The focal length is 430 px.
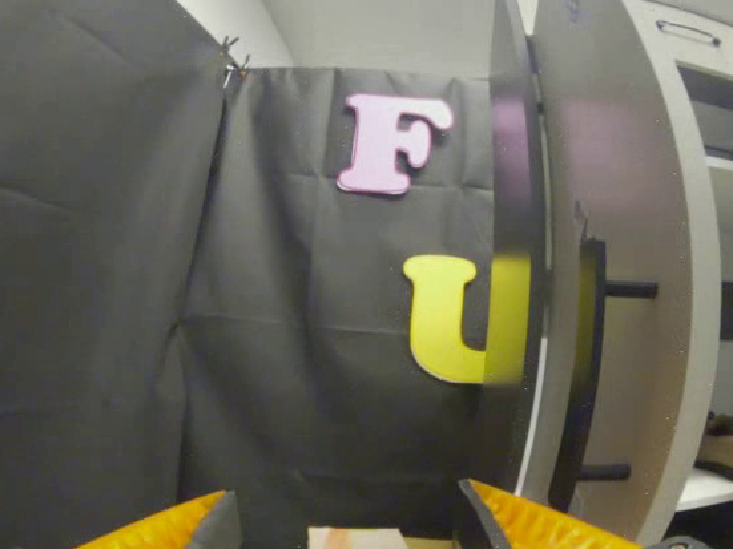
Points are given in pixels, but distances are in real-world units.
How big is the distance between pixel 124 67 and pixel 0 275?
60.8 centimetres

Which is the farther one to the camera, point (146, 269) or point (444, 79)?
point (444, 79)

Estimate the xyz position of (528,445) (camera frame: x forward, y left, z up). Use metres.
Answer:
(0.379, -0.168, -0.196)

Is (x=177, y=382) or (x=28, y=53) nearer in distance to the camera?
(x=28, y=53)

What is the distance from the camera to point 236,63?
124.5 centimetres

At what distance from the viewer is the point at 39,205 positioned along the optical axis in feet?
1.929

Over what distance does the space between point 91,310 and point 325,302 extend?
55.3 cm

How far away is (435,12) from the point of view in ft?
7.723

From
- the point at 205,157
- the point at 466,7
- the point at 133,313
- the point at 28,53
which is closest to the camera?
the point at 28,53

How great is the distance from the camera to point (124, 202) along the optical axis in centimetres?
80.6

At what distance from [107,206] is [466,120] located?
103.1cm

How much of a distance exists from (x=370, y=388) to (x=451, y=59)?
115.70 inches

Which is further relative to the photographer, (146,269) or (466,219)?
(466,219)

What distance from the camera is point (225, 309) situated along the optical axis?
3.364 ft

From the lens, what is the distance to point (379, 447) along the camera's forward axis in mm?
975

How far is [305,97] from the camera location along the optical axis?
3.932ft

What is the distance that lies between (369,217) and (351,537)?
0.868 m

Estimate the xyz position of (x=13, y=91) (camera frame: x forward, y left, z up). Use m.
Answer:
(0.482, 0.605, 0.373)

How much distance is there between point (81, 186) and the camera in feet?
2.250

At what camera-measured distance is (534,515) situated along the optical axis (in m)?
0.106

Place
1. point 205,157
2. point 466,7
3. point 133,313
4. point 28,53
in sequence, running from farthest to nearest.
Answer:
point 466,7 > point 205,157 > point 133,313 > point 28,53

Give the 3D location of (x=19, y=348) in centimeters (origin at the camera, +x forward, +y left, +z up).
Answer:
(54.1, 59.3, -14.4)

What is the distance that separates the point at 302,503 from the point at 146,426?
0.452 metres
